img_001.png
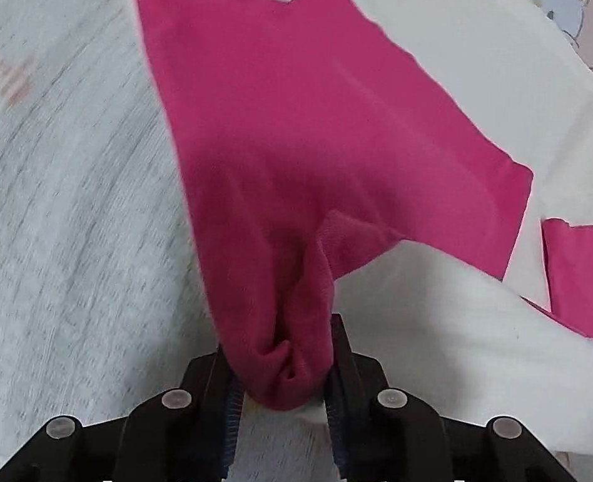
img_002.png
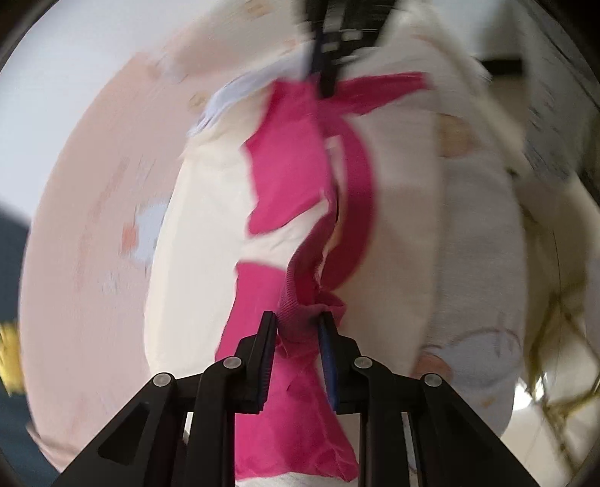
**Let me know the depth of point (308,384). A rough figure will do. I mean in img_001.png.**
9 centimeters.

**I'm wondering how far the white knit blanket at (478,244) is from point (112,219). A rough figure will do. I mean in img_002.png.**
64 centimeters.

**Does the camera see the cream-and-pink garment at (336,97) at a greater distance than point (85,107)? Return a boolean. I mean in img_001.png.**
True

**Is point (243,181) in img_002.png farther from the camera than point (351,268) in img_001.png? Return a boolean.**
True

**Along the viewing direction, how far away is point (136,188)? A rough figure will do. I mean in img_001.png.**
12 centimeters.

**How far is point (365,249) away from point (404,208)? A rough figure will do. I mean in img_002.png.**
4 centimeters.

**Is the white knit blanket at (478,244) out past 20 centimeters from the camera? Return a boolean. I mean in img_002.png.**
False

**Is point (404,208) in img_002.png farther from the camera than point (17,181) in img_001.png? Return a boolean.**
True

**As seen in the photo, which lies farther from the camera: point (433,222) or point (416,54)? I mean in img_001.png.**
Point (416,54).

